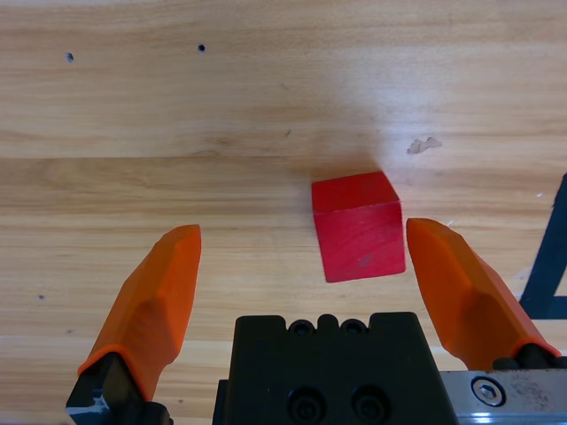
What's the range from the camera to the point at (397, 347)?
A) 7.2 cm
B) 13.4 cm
A)
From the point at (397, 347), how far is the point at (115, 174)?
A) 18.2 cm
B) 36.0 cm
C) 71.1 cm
A)
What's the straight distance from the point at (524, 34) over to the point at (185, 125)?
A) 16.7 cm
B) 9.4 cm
A)
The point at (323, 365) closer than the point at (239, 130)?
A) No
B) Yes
B)
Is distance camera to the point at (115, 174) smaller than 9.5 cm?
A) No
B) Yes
A)
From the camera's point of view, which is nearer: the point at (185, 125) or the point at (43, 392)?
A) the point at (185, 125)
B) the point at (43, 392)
A)
